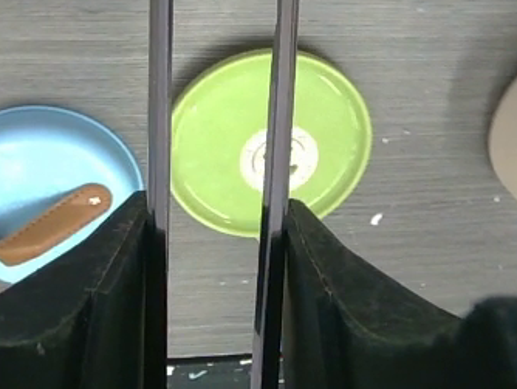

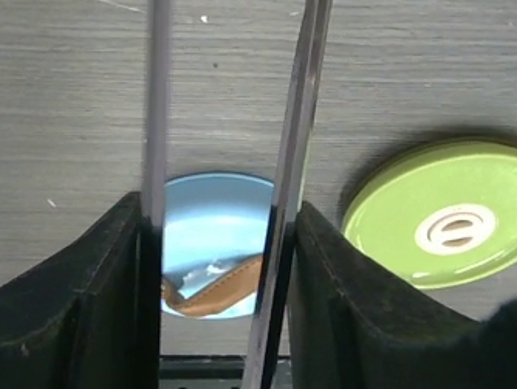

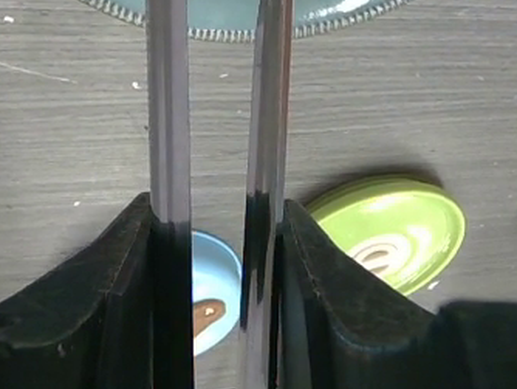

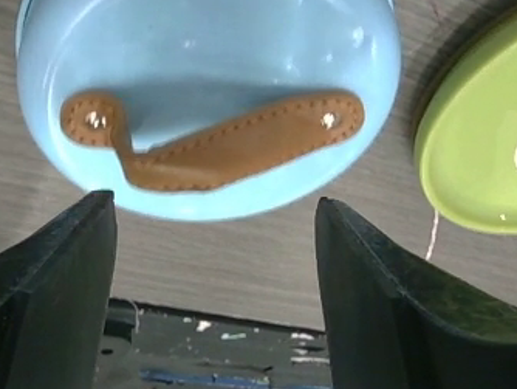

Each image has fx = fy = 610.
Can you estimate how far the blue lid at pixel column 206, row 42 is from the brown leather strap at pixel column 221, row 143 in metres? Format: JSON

{"result_m": 0.027}

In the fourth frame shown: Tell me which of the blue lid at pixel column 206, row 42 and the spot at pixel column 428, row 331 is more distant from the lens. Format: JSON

{"result": "blue lid at pixel column 206, row 42"}

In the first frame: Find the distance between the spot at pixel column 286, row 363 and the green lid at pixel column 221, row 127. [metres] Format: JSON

{"result_m": 0.215}

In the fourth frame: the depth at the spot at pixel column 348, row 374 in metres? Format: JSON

{"result_m": 0.117}

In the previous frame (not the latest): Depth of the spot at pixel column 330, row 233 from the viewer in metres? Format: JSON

{"result_m": 0.329}

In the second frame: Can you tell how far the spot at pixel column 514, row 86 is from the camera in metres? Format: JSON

{"result_m": 0.282}

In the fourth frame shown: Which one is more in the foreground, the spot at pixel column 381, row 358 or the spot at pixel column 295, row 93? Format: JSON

{"result": "spot at pixel column 381, row 358"}

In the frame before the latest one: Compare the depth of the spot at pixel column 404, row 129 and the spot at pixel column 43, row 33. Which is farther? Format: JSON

{"result": "spot at pixel column 404, row 129"}

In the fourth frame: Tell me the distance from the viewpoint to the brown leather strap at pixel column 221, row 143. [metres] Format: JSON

{"result_m": 0.157}

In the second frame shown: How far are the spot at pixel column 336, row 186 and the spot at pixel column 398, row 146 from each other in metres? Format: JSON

{"result_m": 0.040}

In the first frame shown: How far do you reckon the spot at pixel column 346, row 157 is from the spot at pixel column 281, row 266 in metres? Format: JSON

{"result_m": 0.229}

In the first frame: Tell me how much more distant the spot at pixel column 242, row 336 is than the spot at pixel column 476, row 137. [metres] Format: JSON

{"result_m": 0.064}

